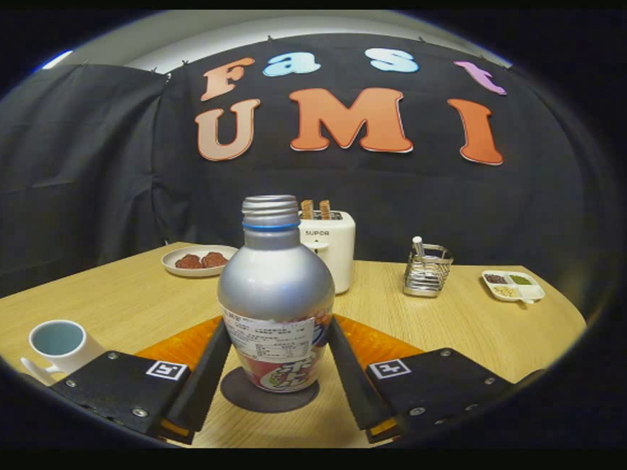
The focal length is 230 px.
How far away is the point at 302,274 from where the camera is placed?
0.11 meters

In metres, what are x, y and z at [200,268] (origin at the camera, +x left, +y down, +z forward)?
(0.274, 0.095, 0.524)

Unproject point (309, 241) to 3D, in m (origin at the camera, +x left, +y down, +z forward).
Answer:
(0.006, 0.012, 0.410)

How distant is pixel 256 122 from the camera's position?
73.3 cm

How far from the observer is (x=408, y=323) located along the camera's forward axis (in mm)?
325

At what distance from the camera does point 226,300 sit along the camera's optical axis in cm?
10.8

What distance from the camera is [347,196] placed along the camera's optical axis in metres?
0.71

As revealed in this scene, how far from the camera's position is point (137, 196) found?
72.2 centimetres

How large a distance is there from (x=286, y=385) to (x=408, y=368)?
0.10 m

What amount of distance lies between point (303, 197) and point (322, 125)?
28.2 cm

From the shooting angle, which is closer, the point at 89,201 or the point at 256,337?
the point at 256,337

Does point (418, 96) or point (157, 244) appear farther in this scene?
point (157, 244)

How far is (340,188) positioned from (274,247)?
0.64 metres

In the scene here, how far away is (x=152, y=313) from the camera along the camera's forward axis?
1.006ft

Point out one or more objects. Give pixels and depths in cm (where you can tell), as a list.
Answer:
- wooden table (130, 301): 33.3 cm
- dark round coaster (245, 400)
- white ceramic cup (59, 342)
- silver metal bottle (275, 294): 10.2 cm

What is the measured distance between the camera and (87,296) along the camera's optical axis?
0.30 metres

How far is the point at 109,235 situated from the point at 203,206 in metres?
0.41

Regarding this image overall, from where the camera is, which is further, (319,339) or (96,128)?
(96,128)
